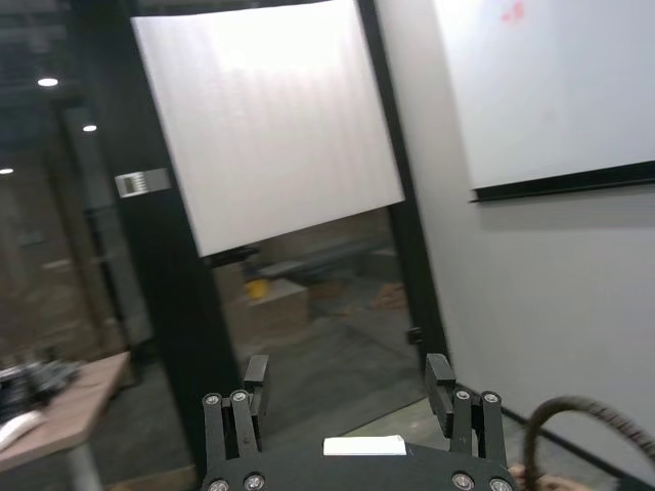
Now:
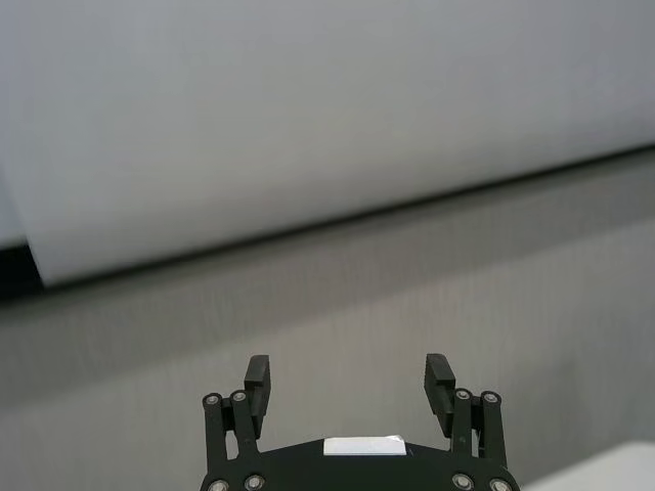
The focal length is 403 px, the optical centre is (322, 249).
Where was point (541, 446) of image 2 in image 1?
out of view
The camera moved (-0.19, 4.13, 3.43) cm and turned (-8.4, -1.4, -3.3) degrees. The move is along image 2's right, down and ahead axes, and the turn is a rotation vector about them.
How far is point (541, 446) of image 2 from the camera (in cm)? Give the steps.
Match in image 1: out of view, so can't triangulate
Depth ≈ 67.9 cm
